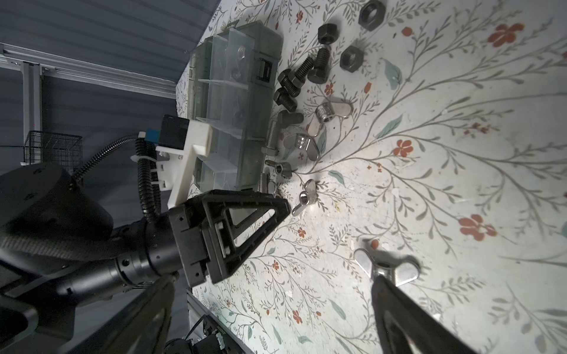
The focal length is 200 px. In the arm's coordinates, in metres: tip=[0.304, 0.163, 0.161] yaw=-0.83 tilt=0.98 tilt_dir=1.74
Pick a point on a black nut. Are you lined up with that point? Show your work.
Black nut: at (353, 55)
Spot straight below the gripper: (394, 227)
Error right in the picture ~ -0.036 m
Error up in the picture ~ 0.167 m
Picture right, in the arm's axes = (cos(yaw), sin(yaw)) = (cos(-0.83), sin(-0.83)) = (0.675, -0.738)
Picture up, in the arm's axes = (-sin(yaw), cos(yaw)) = (0.738, 0.675)
Move = error right * picture right + error up * picture up = -0.036 * (0.675, -0.738) + 0.167 * (0.738, 0.675) = (0.099, 0.139) m
Goal = tip + move = (0.304, 0.163) + (0.099, 0.139) = (0.403, 0.302) m
Distance to move = sqrt(0.099**2 + 0.139**2) = 0.171 m
Lined up (within 0.02 m)? 0.171 >= 0.02, so no
